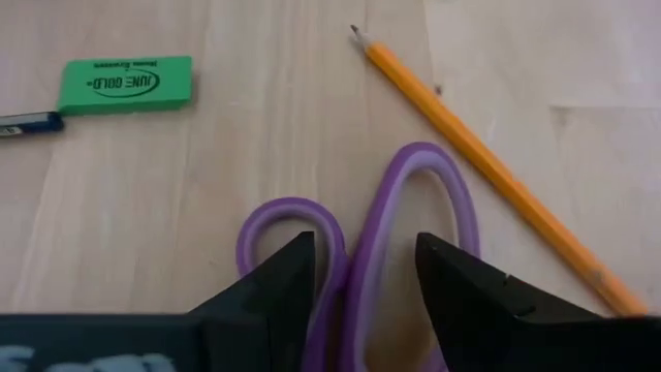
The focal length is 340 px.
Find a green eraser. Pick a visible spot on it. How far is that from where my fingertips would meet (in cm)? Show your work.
Where the fingertips would meet: at (365, 244), depth: about 10.9 cm
Green eraser: at (136, 84), depth: about 12.1 cm
Forward = object depth - fingertip depth = 12.1 - 10.9 = 1.2 cm
Right of the fingertips: about -8.2 cm
Down from the fingertips: about -5.6 cm
Total distance = sqrt(forward^2 + right^2 + down^2) = sqrt(1.2^2 + (-8.2)^2 + (-5.6)^2) = 10.0 cm
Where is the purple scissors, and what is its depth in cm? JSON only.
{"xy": [420, 155], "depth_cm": 11.6}
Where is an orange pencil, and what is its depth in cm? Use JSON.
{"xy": [572, 251], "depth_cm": 11.2}
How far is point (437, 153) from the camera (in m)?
0.117
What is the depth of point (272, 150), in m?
0.121
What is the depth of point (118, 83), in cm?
12.0
